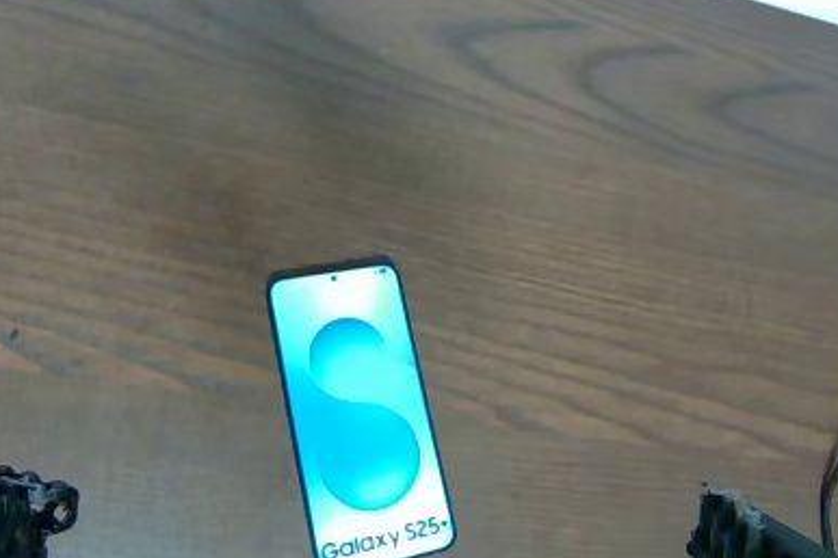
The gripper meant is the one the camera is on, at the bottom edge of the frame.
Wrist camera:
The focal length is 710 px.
> Going 0.11 metres along the direction the fingers point: short of the phone still?
(1) No (2) Yes
2
